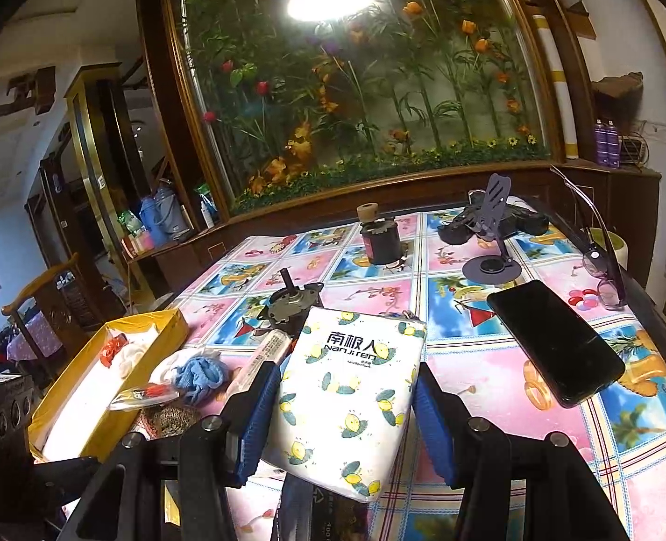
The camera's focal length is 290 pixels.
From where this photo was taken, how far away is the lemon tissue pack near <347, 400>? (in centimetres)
9.8 cm.

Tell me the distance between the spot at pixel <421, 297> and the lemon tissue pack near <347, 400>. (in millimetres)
262 mm.

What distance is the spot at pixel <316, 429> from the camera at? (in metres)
0.092 m.

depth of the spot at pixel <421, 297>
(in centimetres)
33.8 cm.

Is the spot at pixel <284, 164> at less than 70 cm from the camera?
No.

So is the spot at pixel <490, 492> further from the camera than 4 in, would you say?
No.

